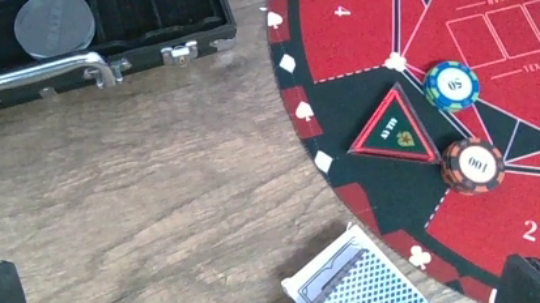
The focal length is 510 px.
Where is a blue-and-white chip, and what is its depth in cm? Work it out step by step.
Position in the image: (451, 85)
Opposite edges: (439, 62), (462, 109)
Span in pixels = √((462 - 439)² + (109 - 62)²) = 52 px
Real span ≈ 4.1 cm
Depth = focal length · real span / span in pixels = 510 · 4.1 / 52 = 40.2 cm
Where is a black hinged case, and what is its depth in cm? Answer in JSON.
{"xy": [30, 47], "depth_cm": 39.1}
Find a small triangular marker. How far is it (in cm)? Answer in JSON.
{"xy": [394, 128], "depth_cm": 38.9}
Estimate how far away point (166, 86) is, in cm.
40.1
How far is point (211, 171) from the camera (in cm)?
37.6
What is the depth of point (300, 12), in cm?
43.0
